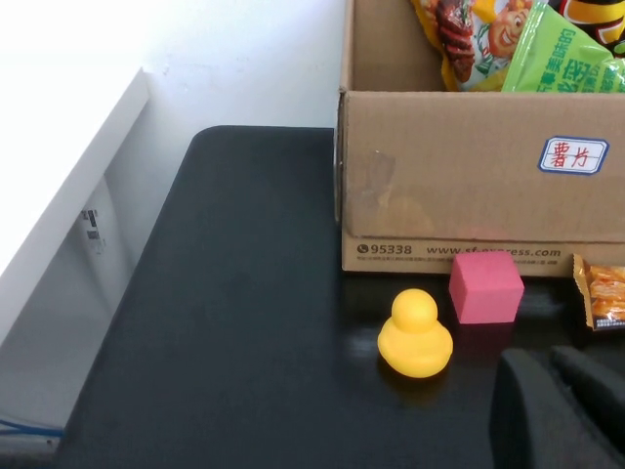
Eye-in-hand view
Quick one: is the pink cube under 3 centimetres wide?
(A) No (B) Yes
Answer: A
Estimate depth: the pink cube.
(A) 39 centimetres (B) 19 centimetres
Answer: A
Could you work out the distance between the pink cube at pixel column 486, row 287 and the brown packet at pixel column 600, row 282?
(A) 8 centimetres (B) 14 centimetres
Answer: A
